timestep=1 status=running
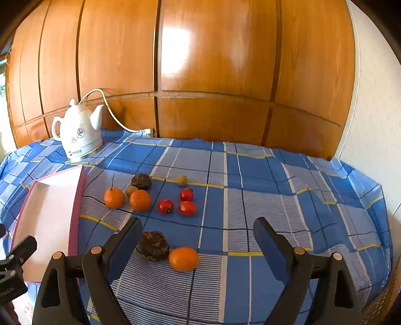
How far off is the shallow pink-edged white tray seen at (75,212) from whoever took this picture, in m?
0.210 m
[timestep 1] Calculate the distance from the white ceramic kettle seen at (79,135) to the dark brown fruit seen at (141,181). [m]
0.277 m
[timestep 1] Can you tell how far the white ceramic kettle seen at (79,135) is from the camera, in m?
0.350 m
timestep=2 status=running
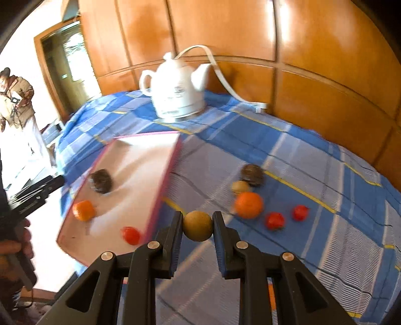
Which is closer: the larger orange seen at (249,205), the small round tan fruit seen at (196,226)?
the small round tan fruit
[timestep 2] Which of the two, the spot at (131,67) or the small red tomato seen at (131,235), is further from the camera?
the spot at (131,67)
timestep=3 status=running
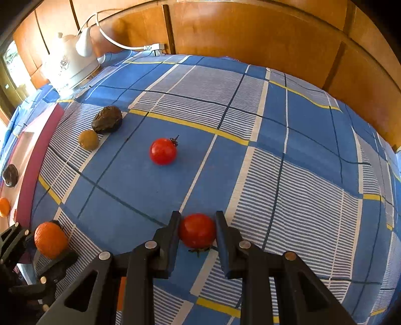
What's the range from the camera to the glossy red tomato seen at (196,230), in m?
0.102 m
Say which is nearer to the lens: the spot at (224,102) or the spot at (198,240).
the spot at (198,240)
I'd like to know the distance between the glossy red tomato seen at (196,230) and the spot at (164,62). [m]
0.323 m
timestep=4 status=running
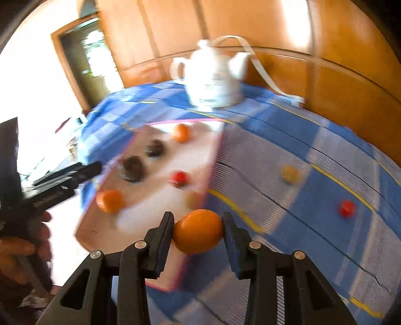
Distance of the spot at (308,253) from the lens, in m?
0.134 m
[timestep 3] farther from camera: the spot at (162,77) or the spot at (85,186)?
the spot at (162,77)
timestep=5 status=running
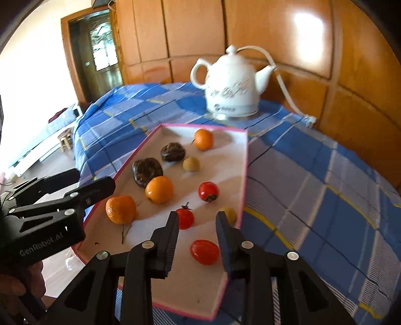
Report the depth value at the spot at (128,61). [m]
0.961 m
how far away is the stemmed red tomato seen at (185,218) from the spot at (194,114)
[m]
0.330 m
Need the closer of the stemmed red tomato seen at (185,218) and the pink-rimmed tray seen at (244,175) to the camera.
the stemmed red tomato
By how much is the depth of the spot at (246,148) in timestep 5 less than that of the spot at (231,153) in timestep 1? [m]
0.214 m
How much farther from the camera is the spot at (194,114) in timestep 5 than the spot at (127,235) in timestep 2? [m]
0.228 m
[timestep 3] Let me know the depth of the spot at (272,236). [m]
0.111 m
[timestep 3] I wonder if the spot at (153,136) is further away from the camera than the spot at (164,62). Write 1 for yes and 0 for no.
0
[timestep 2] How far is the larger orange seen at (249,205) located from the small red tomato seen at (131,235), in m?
0.165 m
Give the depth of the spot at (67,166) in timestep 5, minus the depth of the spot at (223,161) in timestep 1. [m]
0.798 m
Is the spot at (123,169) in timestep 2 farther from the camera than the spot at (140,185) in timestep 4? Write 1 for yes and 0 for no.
1
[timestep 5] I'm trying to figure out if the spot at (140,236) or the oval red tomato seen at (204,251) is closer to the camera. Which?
the oval red tomato seen at (204,251)
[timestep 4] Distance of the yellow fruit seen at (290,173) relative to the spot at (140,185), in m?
0.241 m
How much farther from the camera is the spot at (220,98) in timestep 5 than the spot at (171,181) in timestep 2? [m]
0.075 m
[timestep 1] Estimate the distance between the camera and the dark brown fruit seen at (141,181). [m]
0.301 m
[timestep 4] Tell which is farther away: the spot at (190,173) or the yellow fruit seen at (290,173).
the spot at (190,173)
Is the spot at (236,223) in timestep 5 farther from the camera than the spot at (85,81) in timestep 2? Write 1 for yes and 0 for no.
0
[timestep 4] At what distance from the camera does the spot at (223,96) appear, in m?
0.349 m
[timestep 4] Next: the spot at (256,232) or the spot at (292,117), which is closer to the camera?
the spot at (256,232)
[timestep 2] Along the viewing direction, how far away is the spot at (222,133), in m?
0.343 m
